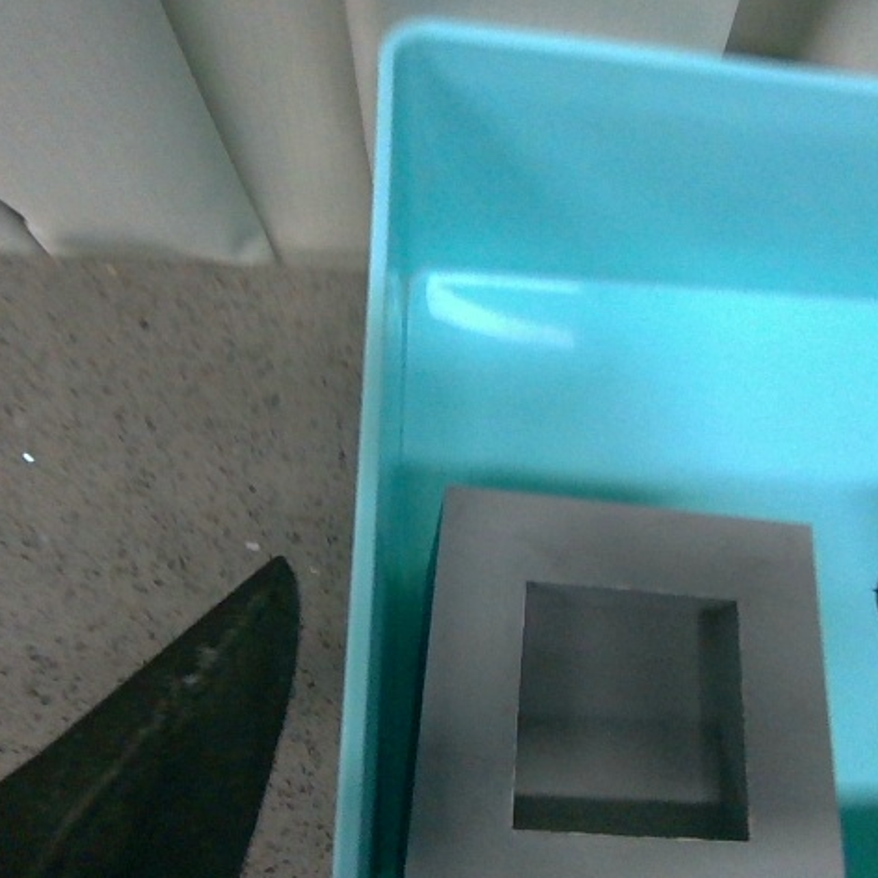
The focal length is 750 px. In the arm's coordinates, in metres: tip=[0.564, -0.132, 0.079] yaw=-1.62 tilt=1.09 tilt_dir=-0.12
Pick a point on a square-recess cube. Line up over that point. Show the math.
Square-recess cube: pixel (625, 720)
Going straight down, the gripper lands at: (508, 688)
Gap right in the picture ≈ 0.027 m
Gap up in the picture ≈ -0.004 m
Picture right, in the arm's axes = (cos(yaw), sin(yaw)) = (cos(-1.62), sin(-1.62)) = (-0.049, -0.999)
Picture up, in the arm's axes = (-sin(yaw), cos(yaw)) = (0.999, -0.049)
Move = gap right · picture right + gap up · picture up = 0.027 · (-0.049, -0.999) + (-0.004) · (0.999, -0.049) = (-0.005, -0.027) m
New position = tip + move = (0.564, -0.132) + (-0.005, -0.027) = (0.559, -0.159) m
Distance to move = √((-0.005)² + (-0.027)²) = 0.027 m
Lined up before moving (within 0.02 m)? 0.027 ≥ 0.02, so no
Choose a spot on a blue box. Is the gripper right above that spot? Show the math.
Blue box: pixel (679, 281)
Going straight down, the gripper lands at: (508, 688)
Gap right in the picture ≈ 0.074 m
Gap up in the picture ≈ 0.173 m
Picture right, in the arm's axes = (cos(yaw), sin(yaw)) = (cos(-1.62), sin(-1.62)) = (-0.049, -0.999)
Picture up, in the arm's axes = (-sin(yaw), cos(yaw)) = (0.999, -0.049)
Move = gap right · picture right + gap up · picture up = 0.074 · (-0.049, -0.999) + 0.173 · (0.999, -0.049) = (0.169, -0.082) m
New position = tip + move = (0.564, -0.132) + (0.169, -0.082) = (0.733, -0.214) m
Distance to move = √(0.169² + (-0.082)²) = 0.188 m
Lined up (within 0.02 m)? 0.188 ≥ 0.02, so no
